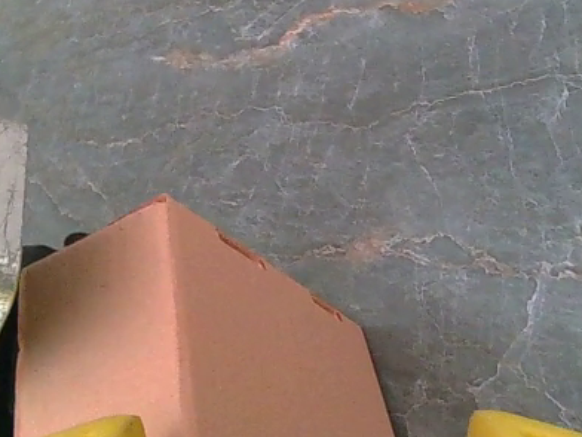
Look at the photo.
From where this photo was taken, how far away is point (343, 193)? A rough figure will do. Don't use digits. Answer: Twenty-two centimetres.
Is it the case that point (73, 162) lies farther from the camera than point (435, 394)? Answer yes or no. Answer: Yes.
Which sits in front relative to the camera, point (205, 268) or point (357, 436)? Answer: Point (205, 268).
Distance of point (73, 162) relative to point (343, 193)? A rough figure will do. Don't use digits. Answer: Nineteen centimetres.
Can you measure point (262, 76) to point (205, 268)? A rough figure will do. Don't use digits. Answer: Sixteen centimetres.
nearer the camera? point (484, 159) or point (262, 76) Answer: Point (484, 159).
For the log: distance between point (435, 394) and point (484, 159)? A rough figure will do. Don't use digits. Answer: Eight centimetres.
